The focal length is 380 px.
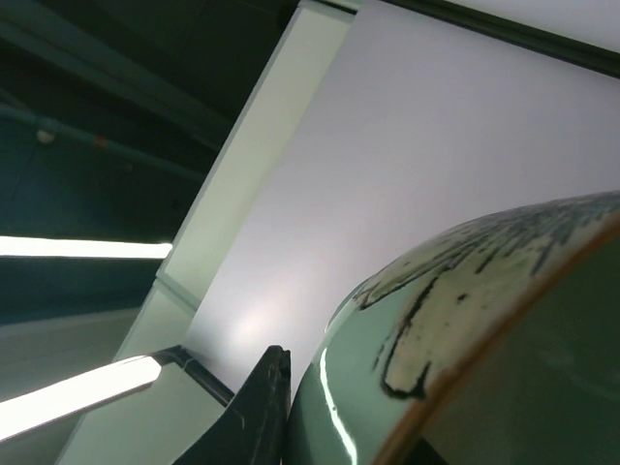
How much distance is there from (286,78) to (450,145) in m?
0.564

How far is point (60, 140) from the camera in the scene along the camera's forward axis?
7.429ft

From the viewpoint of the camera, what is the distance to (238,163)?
114.1 centimetres

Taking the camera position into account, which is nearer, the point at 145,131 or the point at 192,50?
the point at 145,131

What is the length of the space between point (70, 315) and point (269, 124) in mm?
1933

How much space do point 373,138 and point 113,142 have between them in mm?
2163

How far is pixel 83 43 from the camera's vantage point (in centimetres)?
207.2

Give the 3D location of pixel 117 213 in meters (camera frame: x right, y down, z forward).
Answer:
(-1.403, -0.125, 2.754)

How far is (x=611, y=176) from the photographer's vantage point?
2.277 feet

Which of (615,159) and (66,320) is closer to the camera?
(615,159)

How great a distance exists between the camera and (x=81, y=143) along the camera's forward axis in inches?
91.41

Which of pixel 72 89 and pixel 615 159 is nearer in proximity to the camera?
pixel 615 159

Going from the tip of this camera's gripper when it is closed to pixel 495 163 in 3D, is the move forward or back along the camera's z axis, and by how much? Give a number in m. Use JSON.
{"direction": "forward", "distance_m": 0.673}

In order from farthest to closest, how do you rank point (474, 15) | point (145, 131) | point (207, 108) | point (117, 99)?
point (207, 108), point (145, 131), point (117, 99), point (474, 15)

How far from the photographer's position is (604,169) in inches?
27.51

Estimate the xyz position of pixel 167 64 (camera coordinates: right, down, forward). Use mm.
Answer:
(-1096, -1278, 2891)

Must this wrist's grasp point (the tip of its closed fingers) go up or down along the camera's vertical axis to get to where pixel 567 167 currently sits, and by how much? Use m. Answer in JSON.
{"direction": "up", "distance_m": 0.155}

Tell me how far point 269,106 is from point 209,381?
2.562 feet

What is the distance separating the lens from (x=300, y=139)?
0.942 m

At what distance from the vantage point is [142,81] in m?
2.416

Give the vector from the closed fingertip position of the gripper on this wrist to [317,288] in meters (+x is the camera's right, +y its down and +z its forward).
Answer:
(0.016, 0.100, 0.783)

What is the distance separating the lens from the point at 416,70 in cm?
84.8

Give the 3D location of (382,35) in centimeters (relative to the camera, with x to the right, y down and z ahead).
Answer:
(17.1, -46.1, 88.9)

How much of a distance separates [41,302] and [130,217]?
2.795ft

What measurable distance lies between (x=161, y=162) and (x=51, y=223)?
0.809 metres

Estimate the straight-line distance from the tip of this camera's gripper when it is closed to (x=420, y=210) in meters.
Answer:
0.759

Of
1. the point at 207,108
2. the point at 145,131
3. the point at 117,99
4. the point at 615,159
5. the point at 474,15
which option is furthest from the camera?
the point at 207,108
